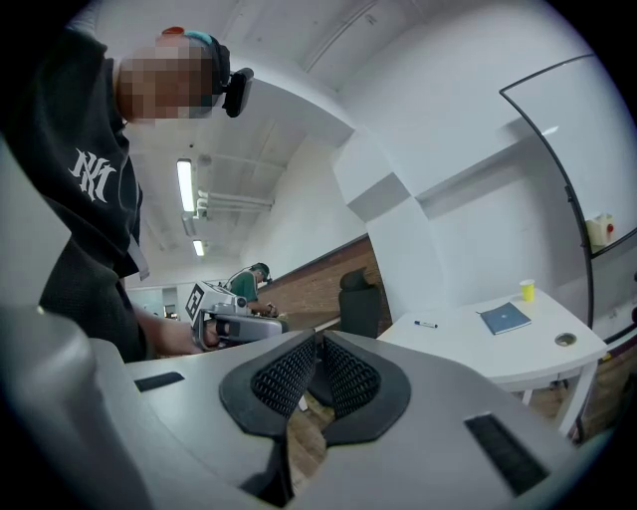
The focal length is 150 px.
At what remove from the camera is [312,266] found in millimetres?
1974

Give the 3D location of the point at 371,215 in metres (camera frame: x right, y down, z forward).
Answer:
(0.375, -0.302, 1.047)

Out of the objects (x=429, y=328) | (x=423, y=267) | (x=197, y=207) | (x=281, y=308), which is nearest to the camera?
(x=429, y=328)

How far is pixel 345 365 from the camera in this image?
0.080 meters

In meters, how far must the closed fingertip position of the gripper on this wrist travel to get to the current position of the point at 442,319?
0.810

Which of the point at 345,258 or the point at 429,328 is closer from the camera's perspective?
the point at 429,328

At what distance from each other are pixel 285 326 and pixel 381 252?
98.2 cm

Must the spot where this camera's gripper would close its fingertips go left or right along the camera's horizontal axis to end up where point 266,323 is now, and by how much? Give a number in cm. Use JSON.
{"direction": "left", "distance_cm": 5.9}

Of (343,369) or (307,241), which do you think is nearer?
(343,369)

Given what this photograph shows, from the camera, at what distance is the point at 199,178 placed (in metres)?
1.883

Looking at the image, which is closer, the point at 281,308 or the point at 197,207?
the point at 197,207

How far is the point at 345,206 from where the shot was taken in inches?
52.08

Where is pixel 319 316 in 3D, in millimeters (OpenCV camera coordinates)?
(-4, 672, 1646)

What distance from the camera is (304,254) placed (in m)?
1.872

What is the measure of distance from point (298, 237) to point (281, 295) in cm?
134.8

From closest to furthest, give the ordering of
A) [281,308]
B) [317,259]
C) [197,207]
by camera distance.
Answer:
[317,259] → [197,207] → [281,308]

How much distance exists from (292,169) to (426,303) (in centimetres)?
226.1

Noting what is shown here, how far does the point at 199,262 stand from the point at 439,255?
5.497 meters

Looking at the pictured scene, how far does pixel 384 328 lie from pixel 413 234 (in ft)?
2.633

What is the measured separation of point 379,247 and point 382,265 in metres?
0.129

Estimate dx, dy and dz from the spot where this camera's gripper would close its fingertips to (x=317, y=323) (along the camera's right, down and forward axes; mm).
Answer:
(-25, 571, 1249)

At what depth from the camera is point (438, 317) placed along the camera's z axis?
628 millimetres

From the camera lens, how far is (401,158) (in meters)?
0.851

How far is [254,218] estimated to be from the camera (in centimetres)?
332.3

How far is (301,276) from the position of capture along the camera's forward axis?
2.191 meters

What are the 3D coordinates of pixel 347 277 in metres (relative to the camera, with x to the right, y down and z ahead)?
(0.227, 0.168, 1.224)

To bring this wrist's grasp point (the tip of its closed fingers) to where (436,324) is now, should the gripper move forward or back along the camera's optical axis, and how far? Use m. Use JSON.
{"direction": "forward", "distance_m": 0.460}
